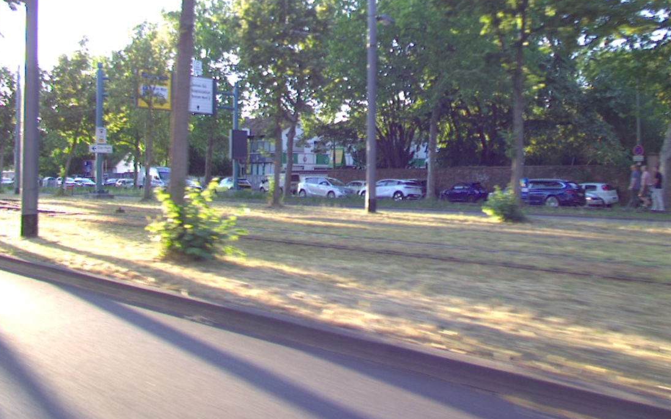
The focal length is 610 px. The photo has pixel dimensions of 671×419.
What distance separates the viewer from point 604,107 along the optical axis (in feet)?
158

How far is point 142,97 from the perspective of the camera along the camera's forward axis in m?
30.0

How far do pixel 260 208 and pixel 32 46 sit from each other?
12.8 meters

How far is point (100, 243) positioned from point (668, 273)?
9.90m

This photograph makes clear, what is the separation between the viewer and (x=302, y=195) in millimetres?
42148

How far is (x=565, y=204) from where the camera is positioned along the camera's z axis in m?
28.4

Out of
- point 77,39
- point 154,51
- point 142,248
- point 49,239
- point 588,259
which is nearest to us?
point 588,259

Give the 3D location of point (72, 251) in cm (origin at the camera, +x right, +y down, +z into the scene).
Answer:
(-449, 69, 1065)

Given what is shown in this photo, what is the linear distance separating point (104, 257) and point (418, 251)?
515 centimetres

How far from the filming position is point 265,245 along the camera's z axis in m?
11.8

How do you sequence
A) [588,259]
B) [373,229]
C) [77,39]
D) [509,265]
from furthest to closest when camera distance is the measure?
[77,39] > [373,229] > [588,259] > [509,265]

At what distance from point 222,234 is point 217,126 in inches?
1837

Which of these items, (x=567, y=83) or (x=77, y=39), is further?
(x=567, y=83)

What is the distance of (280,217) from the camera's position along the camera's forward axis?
65.6ft

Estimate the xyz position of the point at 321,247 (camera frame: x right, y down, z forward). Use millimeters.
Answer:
(-264, 679, 11470)

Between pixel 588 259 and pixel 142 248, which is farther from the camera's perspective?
pixel 142 248

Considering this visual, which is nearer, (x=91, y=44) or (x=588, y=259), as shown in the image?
(x=588, y=259)

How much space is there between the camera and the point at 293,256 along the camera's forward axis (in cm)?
1055

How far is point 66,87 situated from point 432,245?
3053 cm

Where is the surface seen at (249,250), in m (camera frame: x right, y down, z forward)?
(-1.60, 0.73, 11.48)

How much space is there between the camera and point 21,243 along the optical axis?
11930mm

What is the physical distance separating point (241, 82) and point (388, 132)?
1528cm

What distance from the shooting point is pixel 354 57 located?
109 ft
